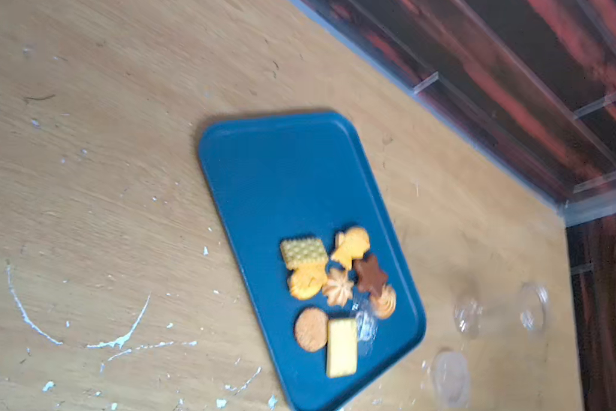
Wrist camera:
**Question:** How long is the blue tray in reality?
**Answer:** Somewhere around 0.311 meters.

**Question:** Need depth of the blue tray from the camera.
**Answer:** Close to 0.471 meters.

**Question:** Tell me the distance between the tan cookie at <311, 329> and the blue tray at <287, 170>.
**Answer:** The distance is about 0.172 meters.

